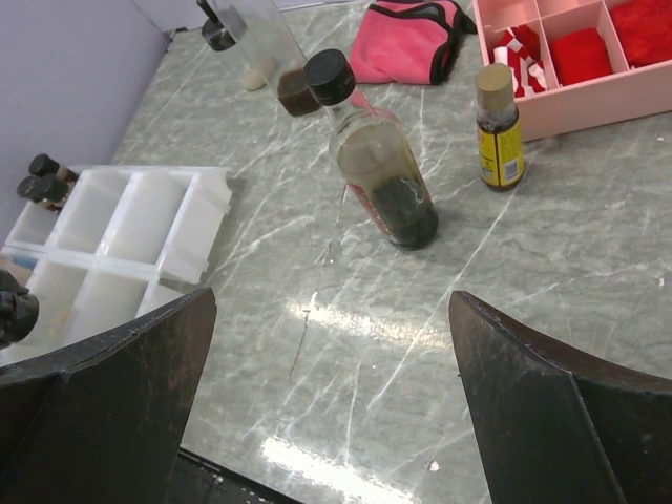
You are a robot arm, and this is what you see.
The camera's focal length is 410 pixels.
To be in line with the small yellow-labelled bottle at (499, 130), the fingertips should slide 5.6 in to the right.
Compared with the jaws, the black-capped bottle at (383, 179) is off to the right.
